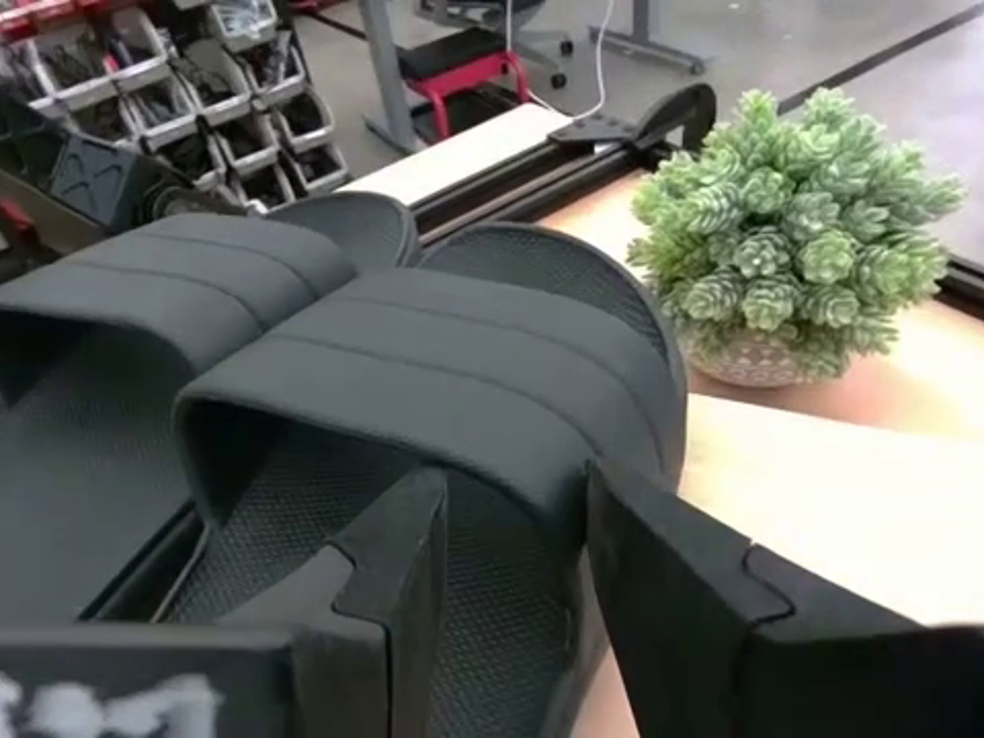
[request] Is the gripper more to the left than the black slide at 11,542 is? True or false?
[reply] False.
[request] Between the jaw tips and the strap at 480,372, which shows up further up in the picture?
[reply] The strap at 480,372.
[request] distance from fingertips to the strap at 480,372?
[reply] Around 1.0 in.
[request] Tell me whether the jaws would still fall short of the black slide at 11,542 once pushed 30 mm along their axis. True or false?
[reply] True.
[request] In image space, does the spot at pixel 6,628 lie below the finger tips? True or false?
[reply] True.
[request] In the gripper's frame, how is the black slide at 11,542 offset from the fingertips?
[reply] Left by 4.8 in, down by 1.7 in and forward by 1.7 in.
